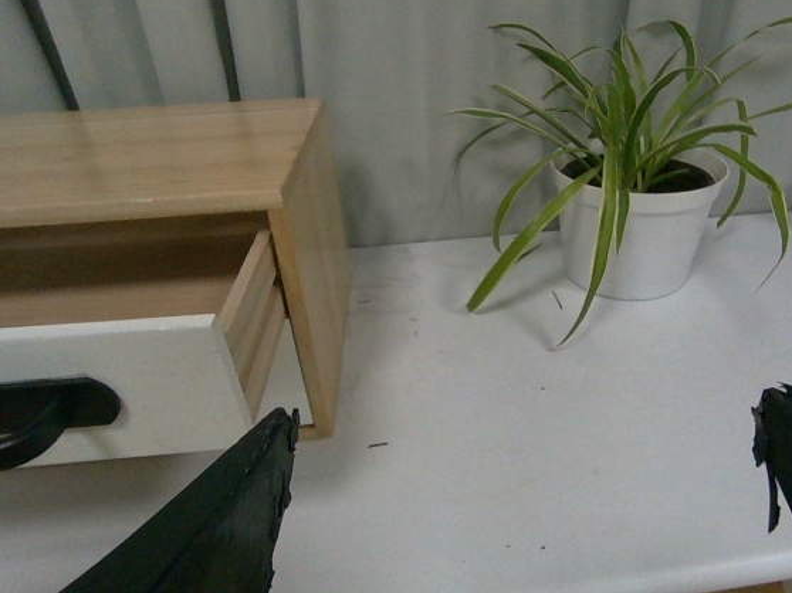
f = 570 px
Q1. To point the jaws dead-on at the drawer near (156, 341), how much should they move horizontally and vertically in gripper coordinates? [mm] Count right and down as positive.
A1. (-136, 72)

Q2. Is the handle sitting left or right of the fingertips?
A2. left

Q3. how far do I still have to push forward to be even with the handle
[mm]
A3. 115

